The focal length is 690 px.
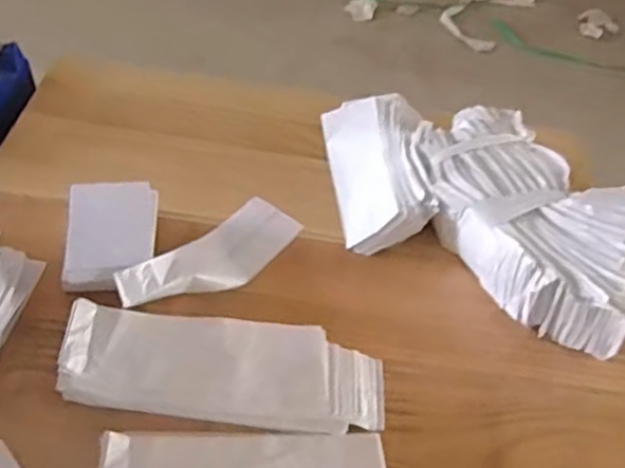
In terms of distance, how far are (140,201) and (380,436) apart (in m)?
0.350

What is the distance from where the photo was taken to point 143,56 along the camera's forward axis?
57.04 inches

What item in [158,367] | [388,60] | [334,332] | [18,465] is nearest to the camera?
[18,465]

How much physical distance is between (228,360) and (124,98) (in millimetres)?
492

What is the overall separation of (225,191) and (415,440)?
38.1cm

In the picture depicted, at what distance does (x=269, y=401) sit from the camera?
2.181 feet

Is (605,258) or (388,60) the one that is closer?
(605,258)

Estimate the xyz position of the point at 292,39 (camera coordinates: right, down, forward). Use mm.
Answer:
(-59, -539, 1896)

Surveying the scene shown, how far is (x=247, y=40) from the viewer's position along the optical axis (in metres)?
1.791

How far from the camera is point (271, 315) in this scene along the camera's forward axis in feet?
2.449

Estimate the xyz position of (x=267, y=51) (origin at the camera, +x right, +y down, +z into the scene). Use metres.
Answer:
(-0.122, -0.479, 1.790)

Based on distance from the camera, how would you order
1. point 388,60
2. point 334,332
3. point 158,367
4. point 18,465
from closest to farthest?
point 18,465 < point 158,367 < point 334,332 < point 388,60

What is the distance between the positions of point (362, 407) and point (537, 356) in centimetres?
20.5

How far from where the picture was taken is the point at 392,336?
755mm

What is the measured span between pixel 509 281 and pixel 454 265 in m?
0.092

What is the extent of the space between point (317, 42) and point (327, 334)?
135.6 centimetres

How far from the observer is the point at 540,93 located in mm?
1995

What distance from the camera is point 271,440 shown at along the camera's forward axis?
65.1 centimetres

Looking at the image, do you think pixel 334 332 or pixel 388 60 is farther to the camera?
pixel 388 60

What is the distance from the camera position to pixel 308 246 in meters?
0.818

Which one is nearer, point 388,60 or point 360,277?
point 360,277

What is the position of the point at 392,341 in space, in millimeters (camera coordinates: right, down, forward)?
(84, 115, 749)

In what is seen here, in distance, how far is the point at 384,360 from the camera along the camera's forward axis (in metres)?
0.728
